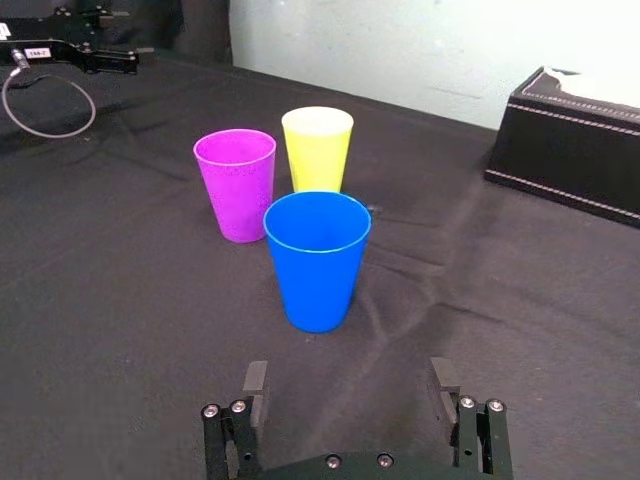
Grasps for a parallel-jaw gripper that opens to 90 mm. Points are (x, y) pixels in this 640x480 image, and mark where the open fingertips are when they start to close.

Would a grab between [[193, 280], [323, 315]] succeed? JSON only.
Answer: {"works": false, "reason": "slips"}

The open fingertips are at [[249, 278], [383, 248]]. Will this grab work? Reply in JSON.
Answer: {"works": true}

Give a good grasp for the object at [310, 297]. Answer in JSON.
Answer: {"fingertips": [[249, 255], [383, 256]]}

